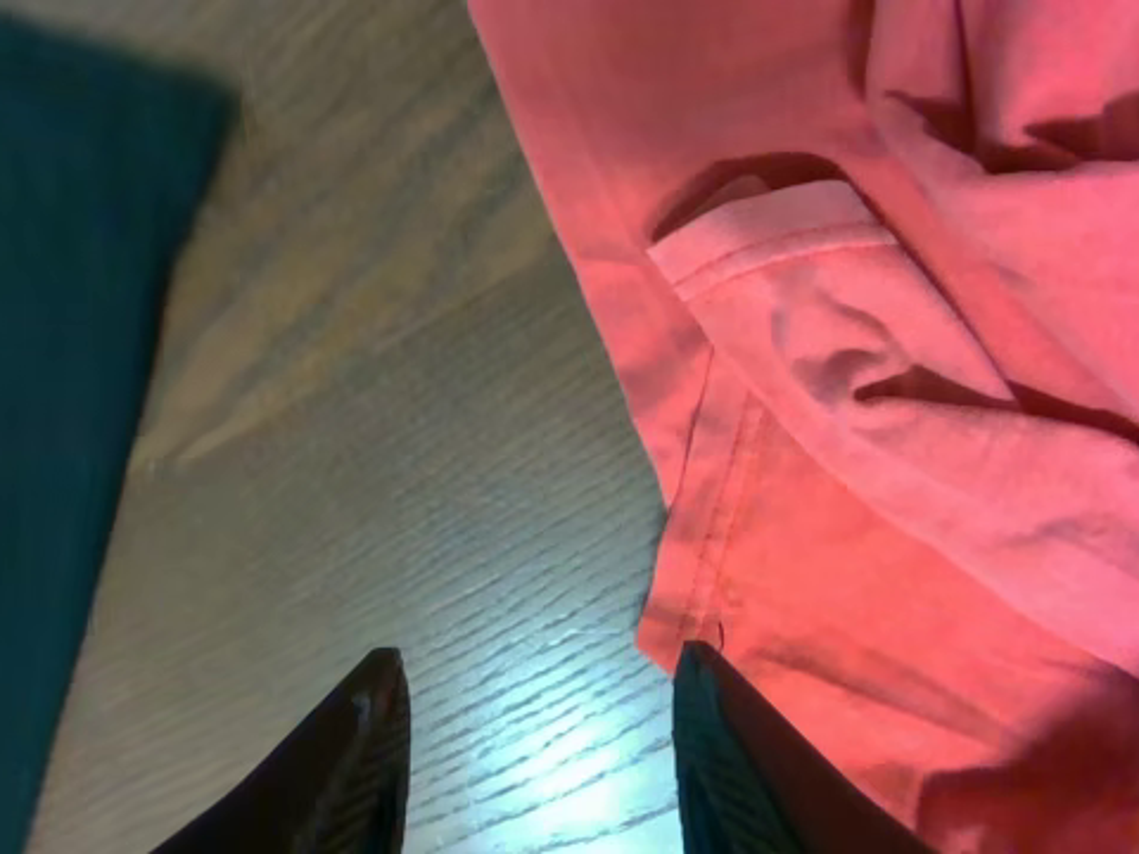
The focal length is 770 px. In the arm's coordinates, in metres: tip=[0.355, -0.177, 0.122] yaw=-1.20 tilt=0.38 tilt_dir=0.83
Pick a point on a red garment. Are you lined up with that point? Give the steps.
Red garment: at (845, 309)
Where the gripper would land: (617, 504)
Offset right in the picture ≈ 0.056 m
Offset up in the picture ≈ 0.054 m
Picture right, in the arm's axes = (cos(yaw), sin(yaw)) = (cos(-1.20), sin(-1.20)) = (0.362, -0.932)
Picture up, in the arm's axes = (-sin(yaw), cos(yaw)) = (0.932, 0.362)
Move = offset right × picture right + offset up × picture up = 0.056 × (0.362, -0.932) + 0.054 × (0.932, 0.362) = (0.071, -0.033) m
New position = tip + move = (0.355, -0.177) + (0.071, -0.033) = (0.426, -0.210) m
Length of the move = √(0.071² + (-0.033)²) = 0.078 m
Lined up (within 0.02 m)? 0.078 ≥ 0.02, so no
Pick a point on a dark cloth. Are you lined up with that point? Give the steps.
Dark cloth: at (3, 153)
Where the gripper would land: (617, 504)
Offset right in the picture ≈ -0.200 m
Offset up in the picture ≈ 0.109 m
Picture right, in the arm's axes = (cos(yaw), sin(yaw)) = (cos(-1.20), sin(-1.20)) = (0.362, -0.932)
Picture up, in the arm's axes = (-sin(yaw), cos(yaw)) = (0.932, 0.362)
Move = offset right × picture right + offset up × picture up = -0.200 × (0.362, -0.932) + 0.109 × (0.932, 0.362) = (0.029, 0.226) m
New position = tip + move = (0.355, -0.177) + (0.029, 0.226) = (0.384, 0.049) m
Length of the move = √(0.029² + 0.226²) = 0.228 m
Lined up (within 0.02 m)? 0.228 ≥ 0.02, so no
